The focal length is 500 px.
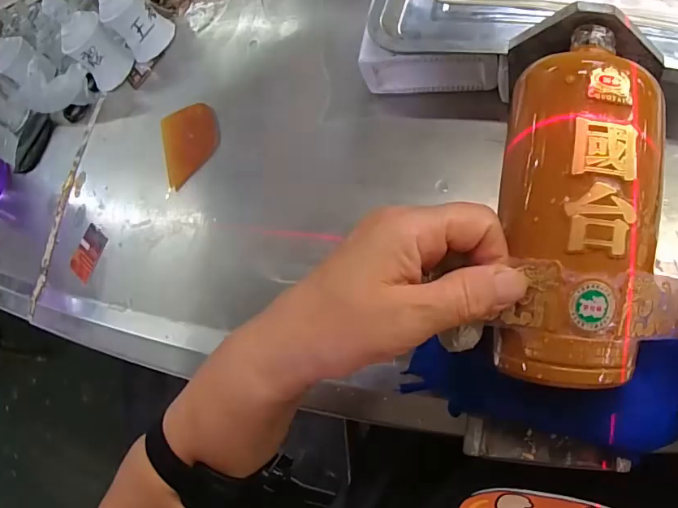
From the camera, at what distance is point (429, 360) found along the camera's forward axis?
0.31 meters

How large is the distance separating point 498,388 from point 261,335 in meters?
0.15

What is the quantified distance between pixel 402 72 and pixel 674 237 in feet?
0.78

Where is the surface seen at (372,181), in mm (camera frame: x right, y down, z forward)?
(25, -55, 380)

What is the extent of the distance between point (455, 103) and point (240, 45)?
235 millimetres

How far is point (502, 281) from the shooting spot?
20.6 centimetres

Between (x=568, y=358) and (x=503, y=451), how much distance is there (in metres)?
0.11

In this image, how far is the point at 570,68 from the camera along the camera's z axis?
0.23m

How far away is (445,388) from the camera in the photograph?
0.29 meters

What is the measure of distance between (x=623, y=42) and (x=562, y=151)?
10.0 cm

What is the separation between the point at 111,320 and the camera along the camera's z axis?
1.401 feet

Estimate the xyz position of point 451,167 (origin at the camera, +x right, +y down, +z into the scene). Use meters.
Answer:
(0.082, -0.065, 0.361)

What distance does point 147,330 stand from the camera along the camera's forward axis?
1.335 feet

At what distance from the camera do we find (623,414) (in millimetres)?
226

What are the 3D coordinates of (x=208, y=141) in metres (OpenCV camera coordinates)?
(-0.125, -0.100, 0.445)

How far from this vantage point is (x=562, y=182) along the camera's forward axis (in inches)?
7.92

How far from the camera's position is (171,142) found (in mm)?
456
